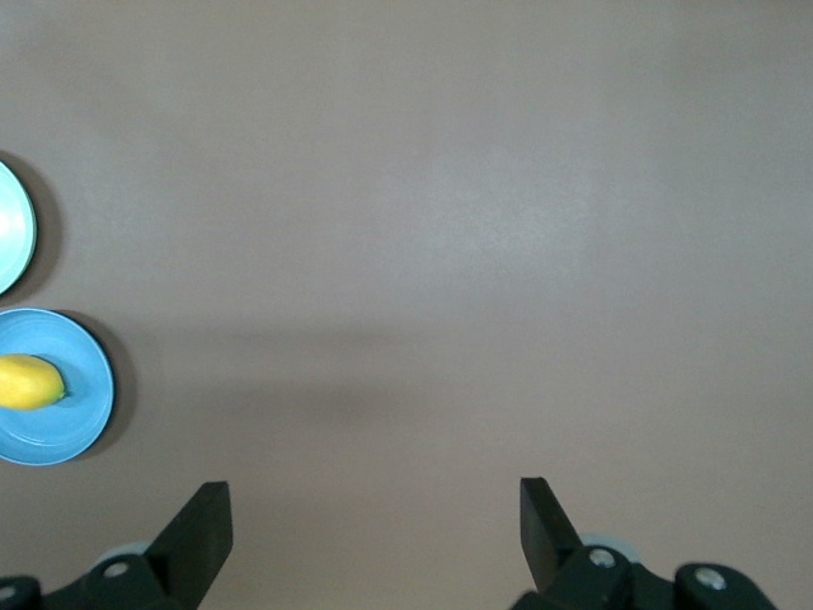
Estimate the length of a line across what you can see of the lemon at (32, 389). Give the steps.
Physical span ~ 6.2 cm
Endpoints: (32, 356), (32, 408)
Apparent span = 408 - 356 = 52 px
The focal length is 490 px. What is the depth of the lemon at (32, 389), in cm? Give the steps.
Distance = focal length * physical span / apparent span = 490 * 6.2 / 52 = 58.4 cm
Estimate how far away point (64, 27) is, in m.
0.589
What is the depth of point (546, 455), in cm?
61.7
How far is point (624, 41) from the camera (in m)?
0.574
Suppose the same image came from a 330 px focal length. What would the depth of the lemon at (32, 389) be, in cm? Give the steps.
Distance = focal length * physical span / apparent span = 330 * 6.2 / 52 = 39.3 cm
